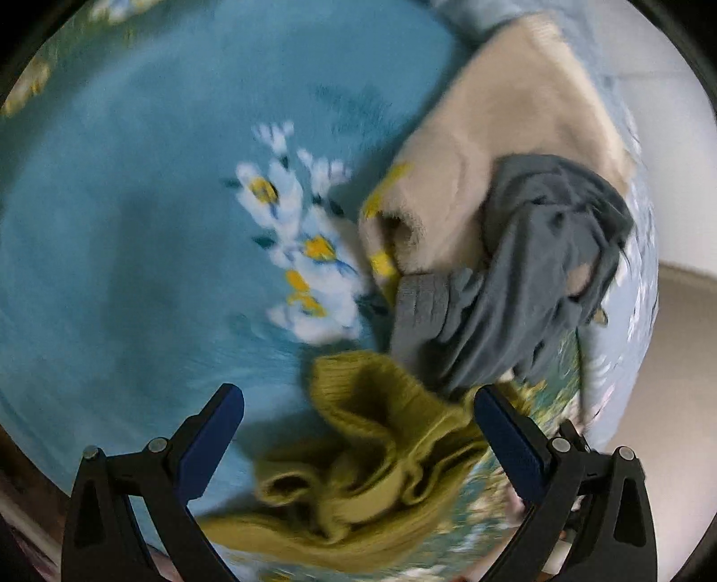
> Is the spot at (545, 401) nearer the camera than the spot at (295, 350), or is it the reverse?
the spot at (295, 350)
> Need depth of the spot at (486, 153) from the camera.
roughly 216 mm
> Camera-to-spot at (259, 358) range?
roughly 208 mm
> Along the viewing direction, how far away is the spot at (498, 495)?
roughly 426 mm
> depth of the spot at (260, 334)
roughly 205 mm
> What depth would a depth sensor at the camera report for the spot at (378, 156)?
roughly 212 mm
